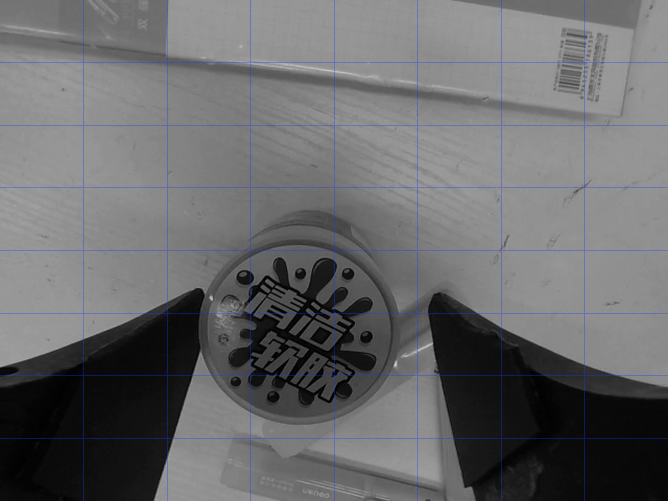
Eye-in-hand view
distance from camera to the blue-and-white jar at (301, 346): 0.130 m
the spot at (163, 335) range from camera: 0.112 m
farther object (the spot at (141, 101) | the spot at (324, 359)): the spot at (141, 101)
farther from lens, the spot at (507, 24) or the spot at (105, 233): the spot at (105, 233)
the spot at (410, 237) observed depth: 0.192 m
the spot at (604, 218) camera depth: 0.190 m
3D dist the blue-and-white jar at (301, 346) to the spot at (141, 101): 0.132 m
